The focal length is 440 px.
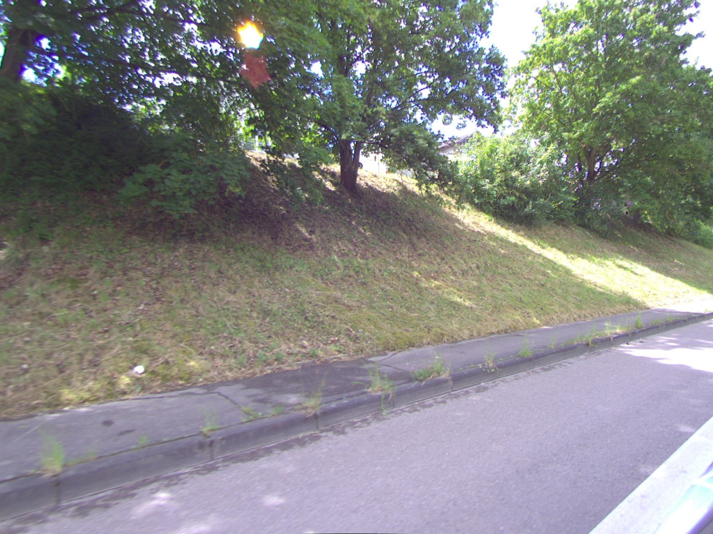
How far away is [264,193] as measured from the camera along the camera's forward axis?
12608 millimetres

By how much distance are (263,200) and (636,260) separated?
61.8 ft

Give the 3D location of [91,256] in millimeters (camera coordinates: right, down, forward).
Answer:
(-4133, -153, 6875)

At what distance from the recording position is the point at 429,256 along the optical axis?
12376 millimetres

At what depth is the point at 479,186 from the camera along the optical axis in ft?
72.8

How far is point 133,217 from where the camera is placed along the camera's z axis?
28.2 ft

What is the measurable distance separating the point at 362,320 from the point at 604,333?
4994mm

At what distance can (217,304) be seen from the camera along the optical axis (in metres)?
6.67

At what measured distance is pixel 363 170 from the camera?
58.5ft

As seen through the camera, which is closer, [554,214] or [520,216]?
[520,216]

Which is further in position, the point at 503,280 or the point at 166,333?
the point at 503,280

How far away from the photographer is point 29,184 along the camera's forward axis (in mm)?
8073

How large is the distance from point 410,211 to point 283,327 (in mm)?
10245

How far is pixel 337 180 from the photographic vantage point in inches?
614

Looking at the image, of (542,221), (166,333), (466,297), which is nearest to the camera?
(166,333)

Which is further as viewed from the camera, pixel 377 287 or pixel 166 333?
pixel 377 287

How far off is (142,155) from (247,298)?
553 cm

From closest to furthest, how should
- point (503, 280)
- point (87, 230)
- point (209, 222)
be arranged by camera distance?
point (87, 230) < point (209, 222) < point (503, 280)

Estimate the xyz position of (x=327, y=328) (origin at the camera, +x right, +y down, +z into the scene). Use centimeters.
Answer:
(-44, 91, 682)

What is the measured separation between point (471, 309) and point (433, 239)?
4997 millimetres

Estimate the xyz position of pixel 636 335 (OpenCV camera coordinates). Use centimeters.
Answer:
(589, 138, 935)

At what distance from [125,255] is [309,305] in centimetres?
307

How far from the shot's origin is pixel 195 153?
7974 millimetres
